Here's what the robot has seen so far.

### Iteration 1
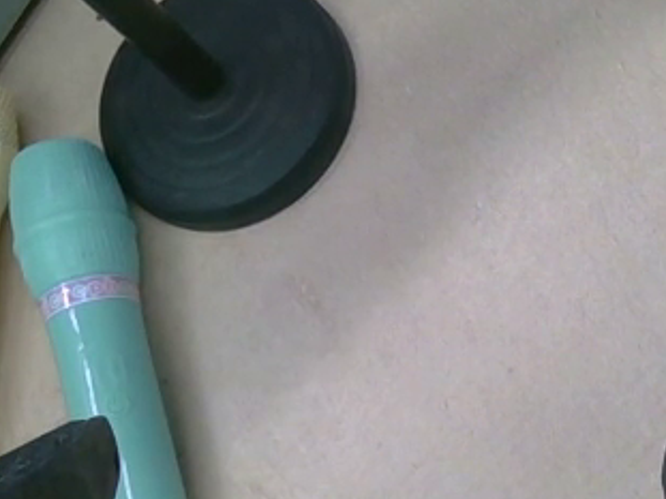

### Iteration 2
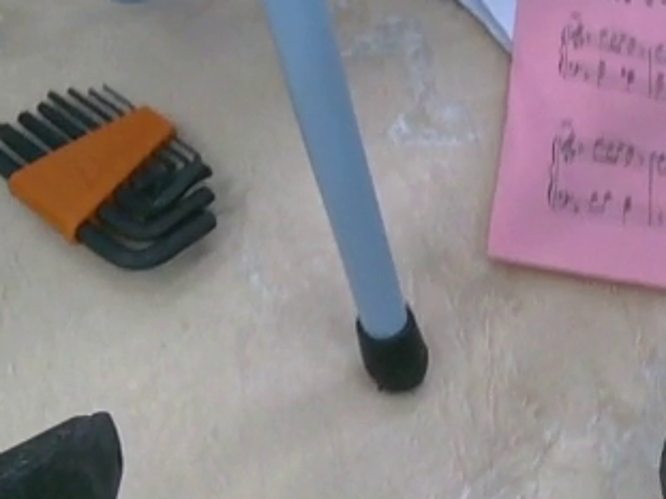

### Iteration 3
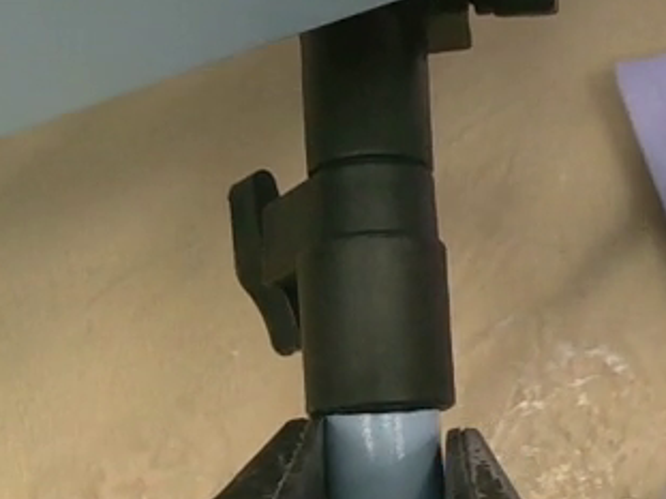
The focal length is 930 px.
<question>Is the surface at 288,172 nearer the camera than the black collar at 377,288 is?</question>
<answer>No.</answer>
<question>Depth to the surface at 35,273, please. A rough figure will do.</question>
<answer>The surface at 35,273 sits about 259 mm away.</answer>
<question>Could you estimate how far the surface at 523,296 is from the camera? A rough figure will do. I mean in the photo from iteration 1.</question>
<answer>Approximately 327 mm.</answer>
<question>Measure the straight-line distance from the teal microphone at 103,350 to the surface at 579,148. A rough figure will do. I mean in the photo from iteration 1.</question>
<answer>Estimated: 188 mm.</answer>
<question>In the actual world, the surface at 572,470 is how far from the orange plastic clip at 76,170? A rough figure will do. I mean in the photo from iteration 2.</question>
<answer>~177 mm</answer>
